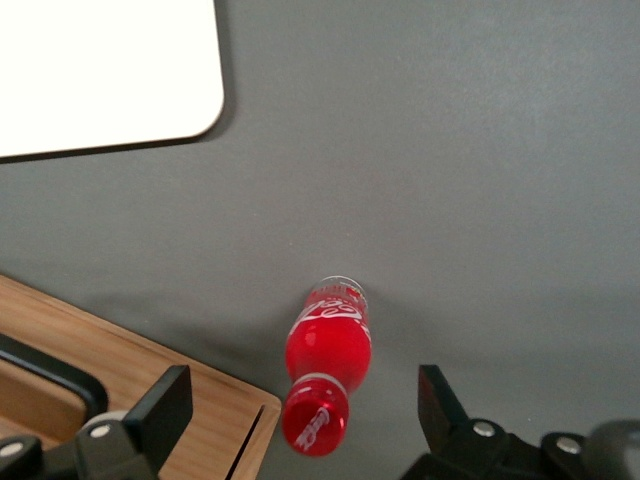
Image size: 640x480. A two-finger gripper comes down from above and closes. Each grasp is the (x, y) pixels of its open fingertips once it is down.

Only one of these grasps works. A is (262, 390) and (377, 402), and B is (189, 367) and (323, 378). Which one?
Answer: A

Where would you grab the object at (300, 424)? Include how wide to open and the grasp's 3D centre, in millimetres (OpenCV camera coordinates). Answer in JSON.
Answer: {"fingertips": [[268, 385], [370, 401]], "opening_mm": 52, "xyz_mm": [-3, 77, 193]}

